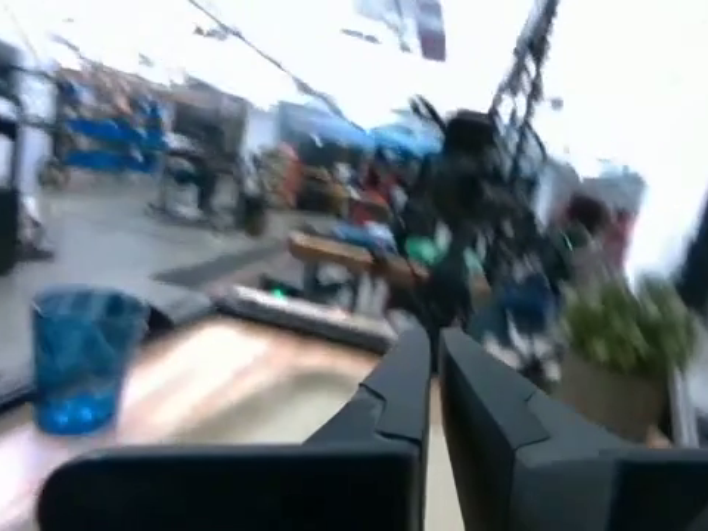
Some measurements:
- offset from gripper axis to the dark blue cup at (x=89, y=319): Left 0.27 m / down 0.12 m.
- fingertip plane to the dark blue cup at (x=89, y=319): 0.26 m.
